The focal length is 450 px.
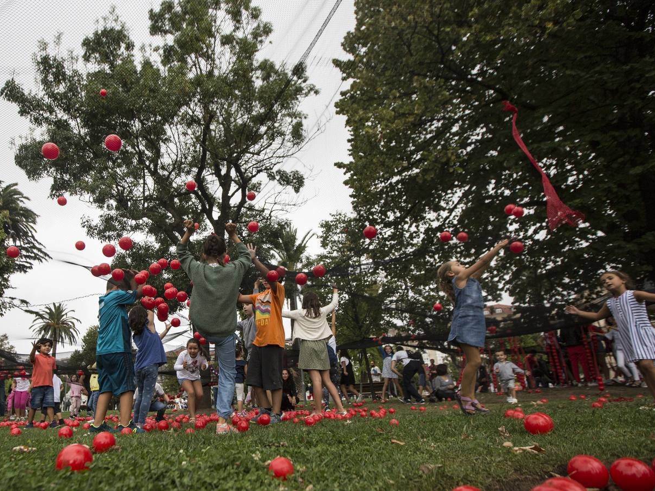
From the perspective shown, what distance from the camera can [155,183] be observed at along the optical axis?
14499 millimetres

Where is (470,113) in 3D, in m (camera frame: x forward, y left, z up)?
(11.92, -3.73, 3.45)

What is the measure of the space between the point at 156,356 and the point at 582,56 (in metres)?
9.84

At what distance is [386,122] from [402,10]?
2.61 meters

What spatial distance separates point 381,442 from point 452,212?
987 cm

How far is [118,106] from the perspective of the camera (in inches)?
542

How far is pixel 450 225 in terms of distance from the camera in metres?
12.5

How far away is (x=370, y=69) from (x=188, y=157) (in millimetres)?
6802

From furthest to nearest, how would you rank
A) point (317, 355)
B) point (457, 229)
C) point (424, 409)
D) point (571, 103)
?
point (457, 229), point (571, 103), point (424, 409), point (317, 355)

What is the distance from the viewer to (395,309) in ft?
35.1

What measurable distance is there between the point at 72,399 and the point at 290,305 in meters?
9.57

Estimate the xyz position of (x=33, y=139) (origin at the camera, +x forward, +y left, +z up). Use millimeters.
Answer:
(14117, 9199, 3321)

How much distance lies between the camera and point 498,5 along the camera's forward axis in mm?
10111

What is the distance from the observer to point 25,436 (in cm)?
535

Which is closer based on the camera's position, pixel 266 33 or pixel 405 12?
pixel 405 12

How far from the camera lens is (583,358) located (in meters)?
11.6

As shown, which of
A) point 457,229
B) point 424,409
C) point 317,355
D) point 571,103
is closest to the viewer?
point 317,355

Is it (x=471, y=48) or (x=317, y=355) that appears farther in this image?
(x=471, y=48)

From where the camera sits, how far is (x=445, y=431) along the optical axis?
4.08 m

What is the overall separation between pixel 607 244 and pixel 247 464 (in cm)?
933

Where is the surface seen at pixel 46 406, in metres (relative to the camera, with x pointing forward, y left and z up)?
(8.72, 5.43, -3.11)

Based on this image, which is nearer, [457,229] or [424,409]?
[424,409]

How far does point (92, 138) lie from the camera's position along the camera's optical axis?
14.5 meters
